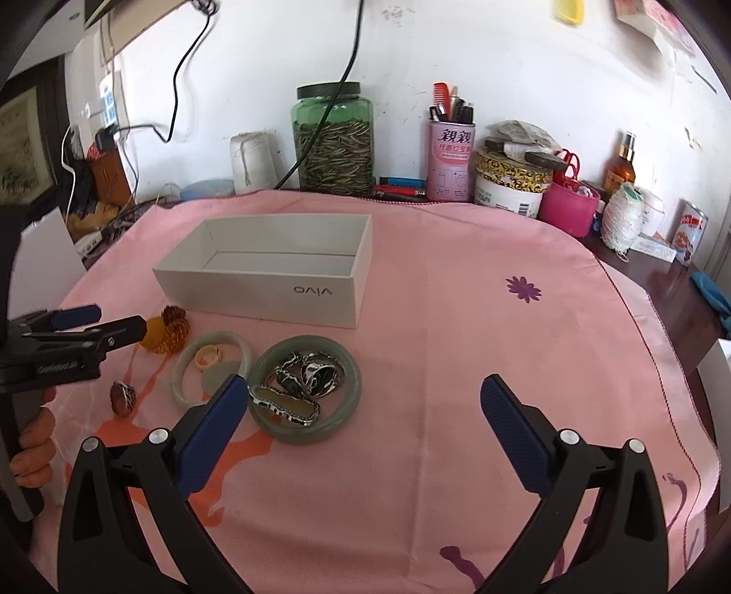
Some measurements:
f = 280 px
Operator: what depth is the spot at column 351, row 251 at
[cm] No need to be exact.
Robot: 27 cm.
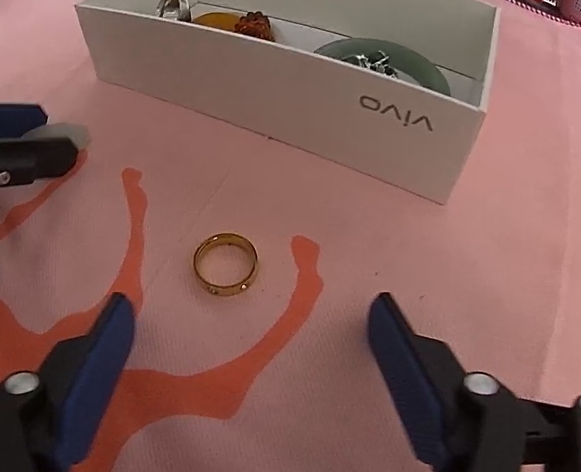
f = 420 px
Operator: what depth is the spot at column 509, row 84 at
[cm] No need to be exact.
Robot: 20 cm.
